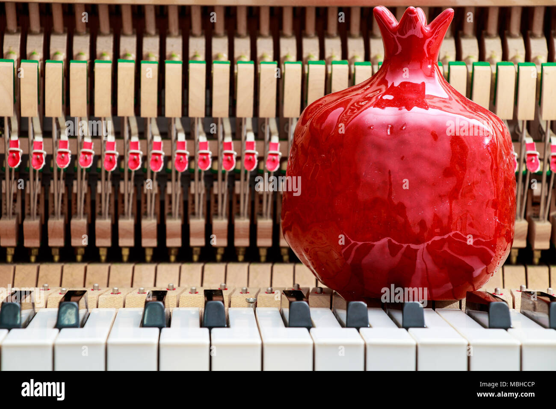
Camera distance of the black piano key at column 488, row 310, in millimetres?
449 mm

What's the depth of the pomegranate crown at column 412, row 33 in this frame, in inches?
19.3 in

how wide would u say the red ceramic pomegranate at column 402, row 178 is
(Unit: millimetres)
115 mm

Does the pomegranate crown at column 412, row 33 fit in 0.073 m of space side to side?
yes

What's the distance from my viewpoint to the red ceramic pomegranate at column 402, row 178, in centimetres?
47.0 cm

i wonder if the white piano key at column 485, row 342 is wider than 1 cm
yes

